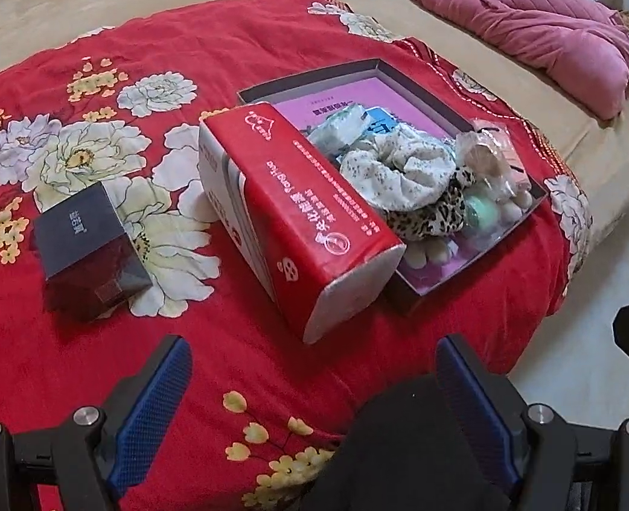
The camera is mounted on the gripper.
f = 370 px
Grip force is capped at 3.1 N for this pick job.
- From the camera's viewpoint, is the spot at pixel (300,17) closer in than the spot at pixel (75,189)?
- no
- What is the direct line distance between the spot at pixel (300,17) and the red floral blanket near (19,192), in inches?
- 21.2 inches
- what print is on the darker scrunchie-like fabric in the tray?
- It has a leopard-style spotted print.
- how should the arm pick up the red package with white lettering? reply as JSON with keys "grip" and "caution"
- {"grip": "close gently across the narrower sides of the package", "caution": "avoid squeezing hard, and don't snag the open tray it's resting against"}
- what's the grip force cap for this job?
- The grip force cap is 3.1 N.
- Which is the more faraway one, the spot at pixel (440,453) or the red floral blanket near (19,192)?
- Farther: the red floral blanket near (19,192)
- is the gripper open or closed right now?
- The gripper is open, with its two jaws well apart.
- camera to the spot at pixel (228,50) longer than camera to the spot at pixel (185,397)?
- yes
